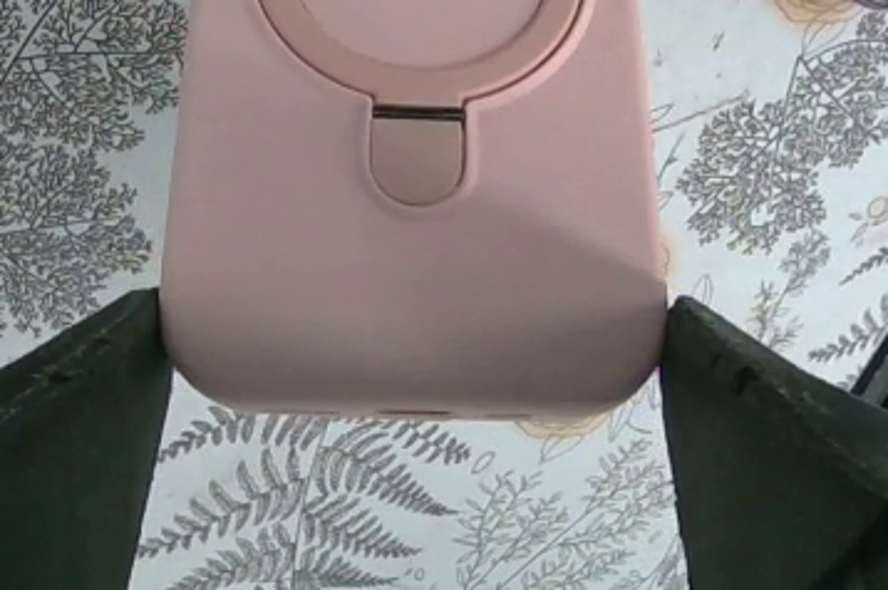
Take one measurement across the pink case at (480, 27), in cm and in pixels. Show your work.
Physical size ≈ 7.2 cm
Edges: (192, 22), (639, 31)
Size in pixels = √((639 − 192)² + (31 − 22)²) = 447 px
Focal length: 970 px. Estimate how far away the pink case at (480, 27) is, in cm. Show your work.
Depth = focal length × physical size ÷ size in pixels = 970 × 7.2 ÷ 447 = 15.6 cm
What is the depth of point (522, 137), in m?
0.15
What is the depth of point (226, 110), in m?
0.15
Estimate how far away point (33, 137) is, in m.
0.22
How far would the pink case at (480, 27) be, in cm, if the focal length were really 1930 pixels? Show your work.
Depth = focal length × physical size ÷ size in pixels = 1930 × 7.2 ÷ 447 = 31.1 cm
